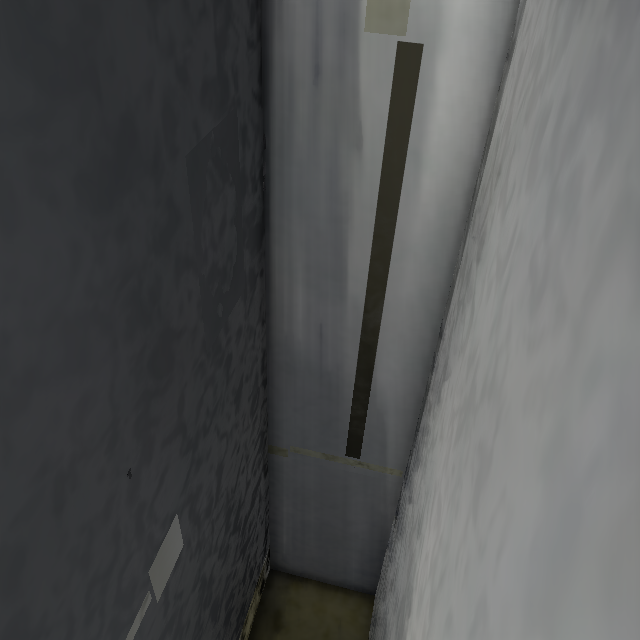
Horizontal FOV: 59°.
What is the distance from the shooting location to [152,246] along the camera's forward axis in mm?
351

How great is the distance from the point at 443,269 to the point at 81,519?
397 mm

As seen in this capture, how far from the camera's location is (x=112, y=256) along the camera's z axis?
1.008ft

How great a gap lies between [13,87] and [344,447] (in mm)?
649

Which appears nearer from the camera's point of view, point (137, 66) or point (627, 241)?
point (627, 241)

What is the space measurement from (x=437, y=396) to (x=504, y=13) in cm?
30.4

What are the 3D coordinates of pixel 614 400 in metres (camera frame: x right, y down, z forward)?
(0.053, 0.014, 0.102)

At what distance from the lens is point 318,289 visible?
2.054 ft

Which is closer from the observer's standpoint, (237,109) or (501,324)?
(501,324)

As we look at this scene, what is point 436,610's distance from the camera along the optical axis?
0.264m

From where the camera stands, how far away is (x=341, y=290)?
2.033 feet

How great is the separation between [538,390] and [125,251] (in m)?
0.244

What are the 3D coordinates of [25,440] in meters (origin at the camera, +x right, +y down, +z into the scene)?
(-0.137, 0.056, 0.262)

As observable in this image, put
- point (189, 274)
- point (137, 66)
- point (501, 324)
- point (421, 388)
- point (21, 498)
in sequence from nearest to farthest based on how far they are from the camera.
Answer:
point (501, 324), point (21, 498), point (137, 66), point (189, 274), point (421, 388)

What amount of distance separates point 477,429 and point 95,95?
0.232 m

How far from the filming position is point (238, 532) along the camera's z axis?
0.740 m

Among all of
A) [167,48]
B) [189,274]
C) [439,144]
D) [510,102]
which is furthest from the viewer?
[439,144]

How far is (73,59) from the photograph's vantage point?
246 mm

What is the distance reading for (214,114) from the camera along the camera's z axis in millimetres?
408

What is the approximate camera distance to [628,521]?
0.087 meters

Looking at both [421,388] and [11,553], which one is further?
[421,388]

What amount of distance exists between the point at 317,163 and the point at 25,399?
35.7 centimetres

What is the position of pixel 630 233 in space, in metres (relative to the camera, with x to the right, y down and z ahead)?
(0.060, -0.017, 0.109)
